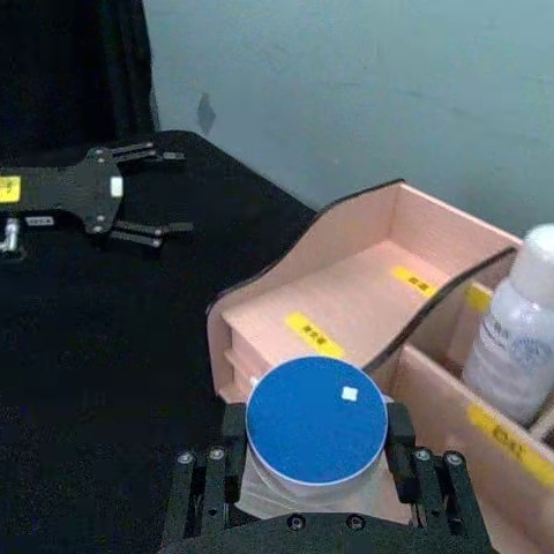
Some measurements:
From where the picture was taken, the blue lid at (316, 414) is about 5.9 in away.
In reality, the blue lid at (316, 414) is 1.8 in wide.
